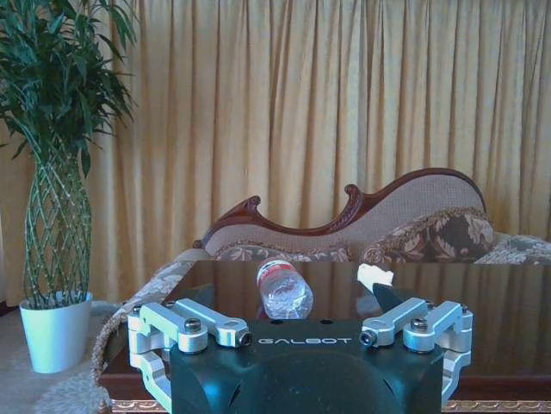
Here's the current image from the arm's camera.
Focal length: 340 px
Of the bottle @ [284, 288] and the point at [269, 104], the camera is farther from the point at [269, 104].
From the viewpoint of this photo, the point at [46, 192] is 1.70 meters away.
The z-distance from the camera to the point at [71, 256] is 1.87 meters.
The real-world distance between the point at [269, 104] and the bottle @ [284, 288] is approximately 2.15 meters.
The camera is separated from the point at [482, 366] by 0.36 meters.
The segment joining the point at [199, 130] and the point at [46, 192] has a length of 1.06 meters.
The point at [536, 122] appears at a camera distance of 2.57 meters.
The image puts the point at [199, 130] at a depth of 2.41 meters.
